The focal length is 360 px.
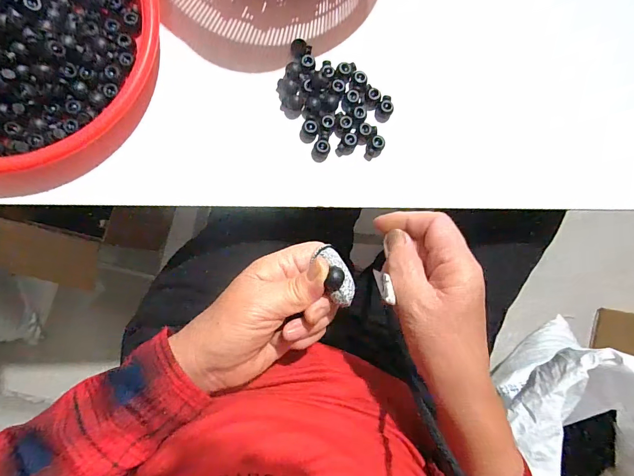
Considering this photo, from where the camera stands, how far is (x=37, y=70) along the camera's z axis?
286 mm

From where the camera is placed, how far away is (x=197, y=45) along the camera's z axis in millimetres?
332

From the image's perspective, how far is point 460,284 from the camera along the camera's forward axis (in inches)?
9.06

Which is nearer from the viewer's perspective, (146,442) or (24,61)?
(146,442)

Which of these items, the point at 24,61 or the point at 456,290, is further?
the point at 24,61

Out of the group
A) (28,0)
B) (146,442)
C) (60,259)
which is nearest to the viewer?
(146,442)

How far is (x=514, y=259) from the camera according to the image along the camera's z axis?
0.430 m

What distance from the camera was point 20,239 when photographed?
2.275 ft

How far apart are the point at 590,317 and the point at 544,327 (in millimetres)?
135

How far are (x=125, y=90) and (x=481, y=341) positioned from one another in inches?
13.08

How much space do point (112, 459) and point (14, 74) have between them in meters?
0.296

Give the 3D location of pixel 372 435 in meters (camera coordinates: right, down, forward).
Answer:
(0.042, 0.150, 0.274)

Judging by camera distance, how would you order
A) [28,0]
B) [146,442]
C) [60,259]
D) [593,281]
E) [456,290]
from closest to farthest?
[456,290], [146,442], [28,0], [60,259], [593,281]

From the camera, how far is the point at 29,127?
0.296 meters

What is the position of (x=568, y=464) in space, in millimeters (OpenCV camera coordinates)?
(501, 450, 717)

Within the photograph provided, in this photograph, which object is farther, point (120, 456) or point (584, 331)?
point (584, 331)

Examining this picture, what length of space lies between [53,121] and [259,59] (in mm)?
184

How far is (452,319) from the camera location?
228 mm

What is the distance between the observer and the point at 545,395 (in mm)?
487

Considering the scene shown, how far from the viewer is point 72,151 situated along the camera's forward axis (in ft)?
0.952

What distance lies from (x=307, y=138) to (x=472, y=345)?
0.718ft

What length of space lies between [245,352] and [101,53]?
277 mm

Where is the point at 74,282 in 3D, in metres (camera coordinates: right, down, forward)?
(-0.538, 0.098, 0.798)
